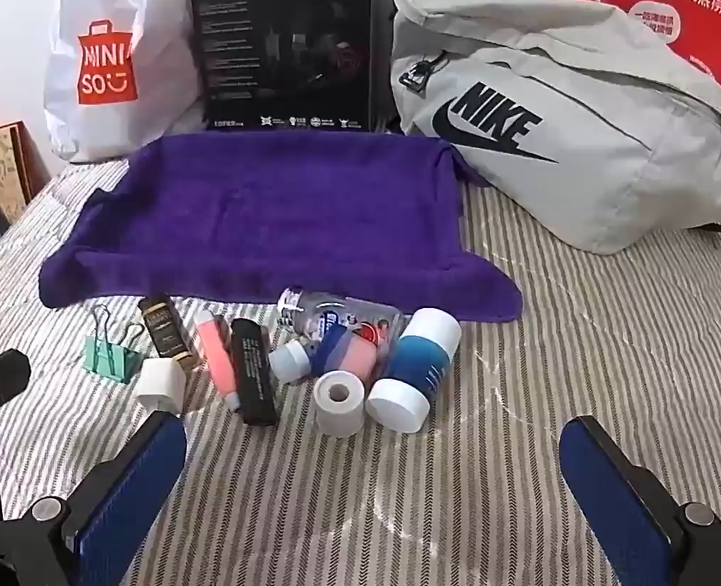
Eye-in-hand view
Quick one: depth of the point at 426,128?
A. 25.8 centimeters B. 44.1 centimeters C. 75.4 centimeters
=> B.
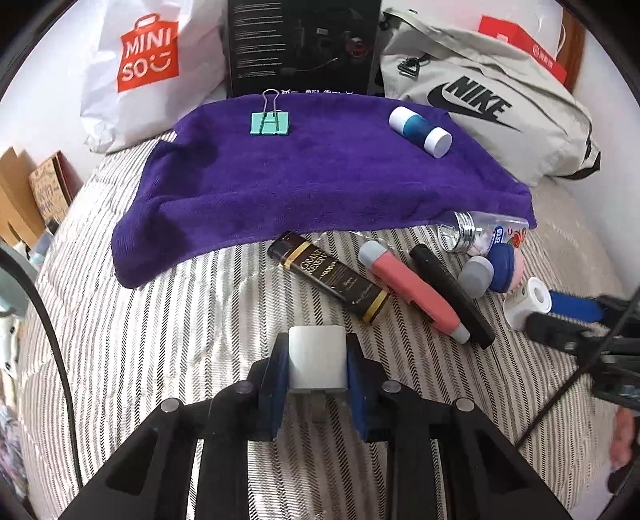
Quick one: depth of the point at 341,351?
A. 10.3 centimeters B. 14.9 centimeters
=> A.
